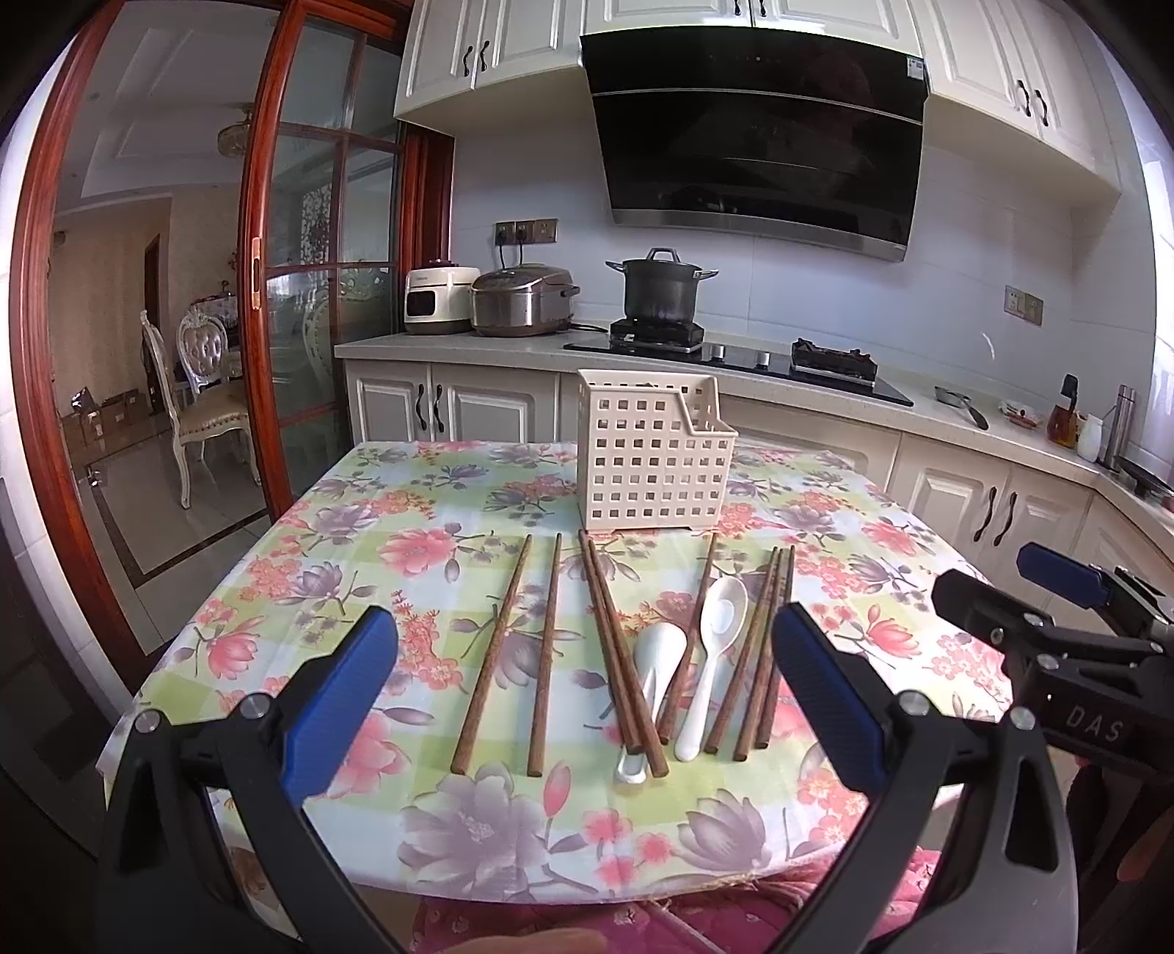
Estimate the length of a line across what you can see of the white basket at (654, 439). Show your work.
True span ≈ 16.3 cm
Edge pixels: (655, 526), (658, 372)
Span in pixels = √((658 - 655)² + (526 - 372)²) = 154 px
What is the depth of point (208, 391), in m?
2.226
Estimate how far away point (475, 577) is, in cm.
37.4
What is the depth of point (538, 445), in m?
0.680
